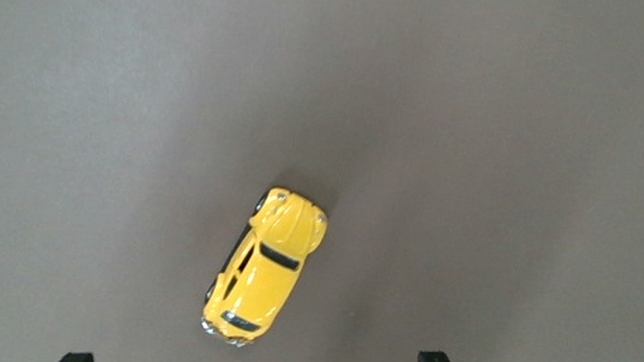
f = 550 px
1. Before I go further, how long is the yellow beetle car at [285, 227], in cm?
close to 11.0 centimeters
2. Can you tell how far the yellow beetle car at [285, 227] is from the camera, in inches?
It's 13.8 inches away.
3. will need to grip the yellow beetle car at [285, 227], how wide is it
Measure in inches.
Close to 1.9 inches.
